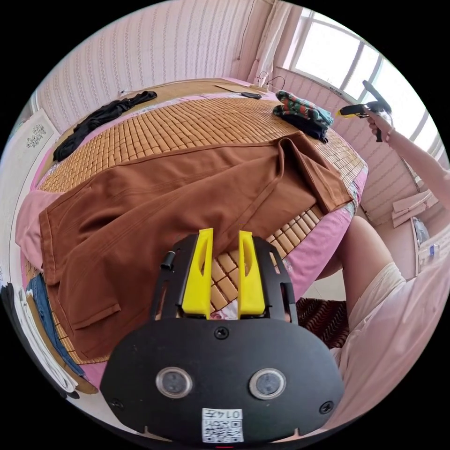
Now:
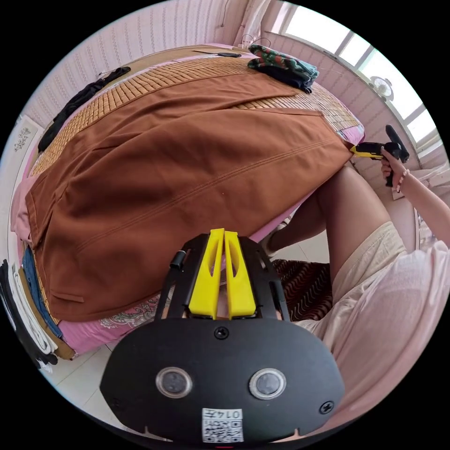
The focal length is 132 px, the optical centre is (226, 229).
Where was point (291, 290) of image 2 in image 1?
[313, 325]
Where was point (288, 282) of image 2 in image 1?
[310, 319]
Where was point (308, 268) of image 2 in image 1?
[326, 305]
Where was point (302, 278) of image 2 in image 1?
[322, 315]
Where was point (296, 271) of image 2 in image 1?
[316, 308]
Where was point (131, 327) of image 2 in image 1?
hidden
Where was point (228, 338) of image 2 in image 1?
on the gripper
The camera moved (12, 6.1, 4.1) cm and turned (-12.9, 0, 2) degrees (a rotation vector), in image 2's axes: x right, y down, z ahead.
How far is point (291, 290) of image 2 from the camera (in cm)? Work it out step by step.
In image 1: (313, 325)
Lens distortion: too large to triangulate
Depth by eye ≈ 35.2 cm
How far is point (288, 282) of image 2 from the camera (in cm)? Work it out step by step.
In image 1: (310, 319)
Lens distortion: too large to triangulate
Depth by eye ≈ 39.6 cm
